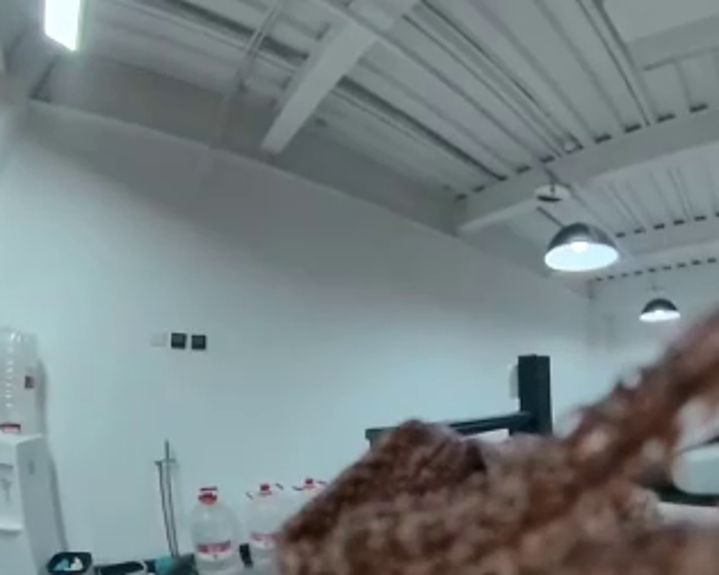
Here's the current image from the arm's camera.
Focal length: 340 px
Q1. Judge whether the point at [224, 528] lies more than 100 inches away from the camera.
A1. Nope.

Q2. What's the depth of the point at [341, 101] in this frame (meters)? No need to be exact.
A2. Around 2.12 meters.

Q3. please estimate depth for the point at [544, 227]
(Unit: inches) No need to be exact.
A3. Around 122 inches.

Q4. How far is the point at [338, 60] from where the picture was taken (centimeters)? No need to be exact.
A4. Around 158 centimeters.

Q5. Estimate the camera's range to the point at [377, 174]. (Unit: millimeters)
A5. Around 2643 millimeters.

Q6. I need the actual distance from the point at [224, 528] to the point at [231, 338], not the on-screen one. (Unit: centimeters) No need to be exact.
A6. Around 102 centimeters.

